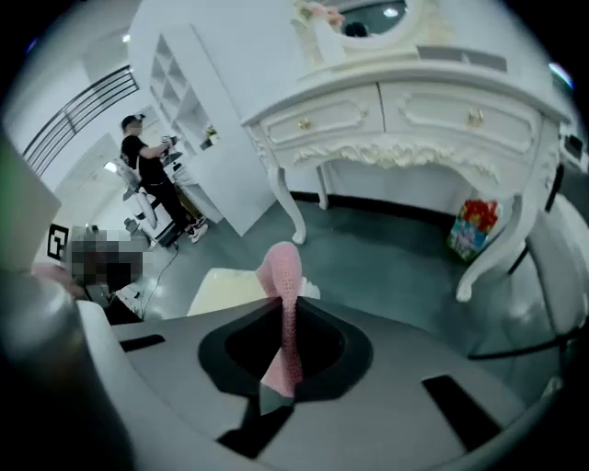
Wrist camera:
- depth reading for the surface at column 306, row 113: 12.3 inches
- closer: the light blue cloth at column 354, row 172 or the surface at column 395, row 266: no light blue cloth visible
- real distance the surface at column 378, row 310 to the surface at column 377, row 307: 0.5 inches
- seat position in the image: column 226, row 285
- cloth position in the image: column 281, row 272
